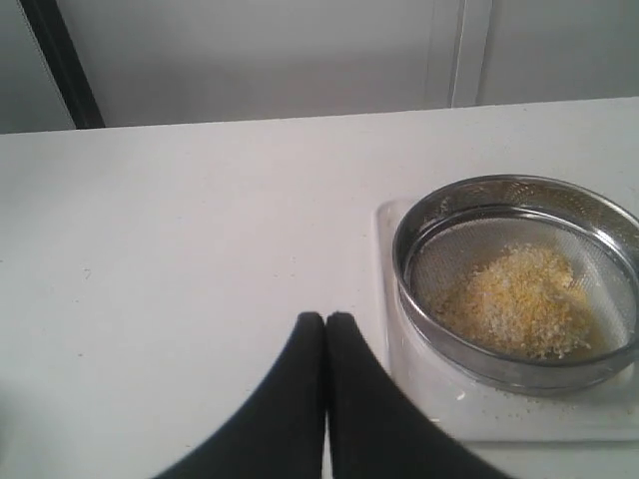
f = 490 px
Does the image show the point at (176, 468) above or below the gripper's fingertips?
Below
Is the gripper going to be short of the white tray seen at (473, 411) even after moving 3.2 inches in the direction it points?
Yes
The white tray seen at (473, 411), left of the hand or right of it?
Right
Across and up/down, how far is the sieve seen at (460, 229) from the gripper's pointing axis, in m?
Right by 0.142 meters and down by 0.113 meters
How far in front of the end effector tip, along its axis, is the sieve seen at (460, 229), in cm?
35.9 centimeters
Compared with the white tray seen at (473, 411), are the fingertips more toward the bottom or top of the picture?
Top
